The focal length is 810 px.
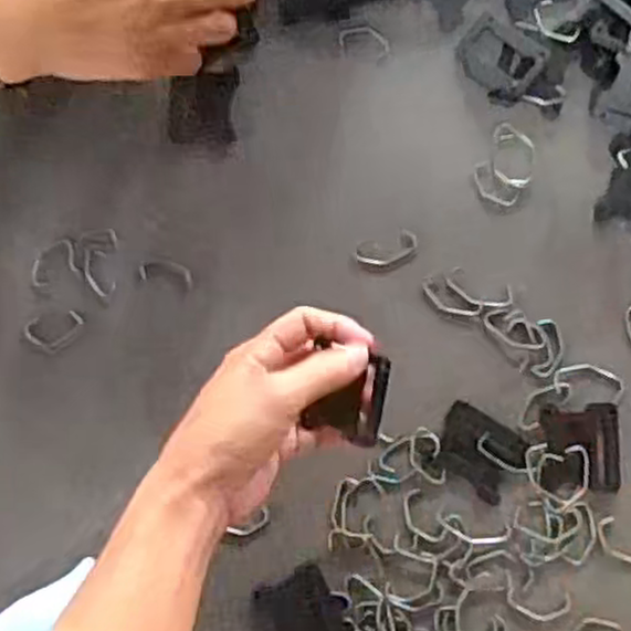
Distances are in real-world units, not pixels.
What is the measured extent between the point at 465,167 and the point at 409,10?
0.107 metres

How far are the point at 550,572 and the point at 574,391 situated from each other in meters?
0.105

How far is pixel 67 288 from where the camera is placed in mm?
527

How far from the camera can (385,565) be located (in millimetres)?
488

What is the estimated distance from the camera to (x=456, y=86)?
499mm

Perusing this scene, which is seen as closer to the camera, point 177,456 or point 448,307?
point 177,456

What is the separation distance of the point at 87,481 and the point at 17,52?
10.41 inches

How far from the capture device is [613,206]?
0.480 meters

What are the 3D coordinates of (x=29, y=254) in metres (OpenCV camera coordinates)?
(-0.189, -0.040, 0.531)

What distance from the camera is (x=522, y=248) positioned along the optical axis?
48.5 centimetres

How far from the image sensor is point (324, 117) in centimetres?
51.2

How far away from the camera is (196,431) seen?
375mm

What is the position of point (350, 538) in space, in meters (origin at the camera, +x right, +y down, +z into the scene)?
(0.021, 0.133, 0.490)

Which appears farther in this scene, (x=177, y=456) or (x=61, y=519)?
(x=61, y=519)

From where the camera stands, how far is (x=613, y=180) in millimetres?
481

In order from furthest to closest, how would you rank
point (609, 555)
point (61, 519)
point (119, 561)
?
point (61, 519) → point (609, 555) → point (119, 561)

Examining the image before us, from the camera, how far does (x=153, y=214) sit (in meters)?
0.521

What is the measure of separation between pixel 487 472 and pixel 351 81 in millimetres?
256

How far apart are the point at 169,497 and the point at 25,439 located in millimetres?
212

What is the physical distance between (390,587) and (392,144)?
26.9cm

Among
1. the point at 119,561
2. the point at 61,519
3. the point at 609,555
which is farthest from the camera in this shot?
the point at 61,519

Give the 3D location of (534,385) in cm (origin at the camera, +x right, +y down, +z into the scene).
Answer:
(12.9, 4.1, 48.1)
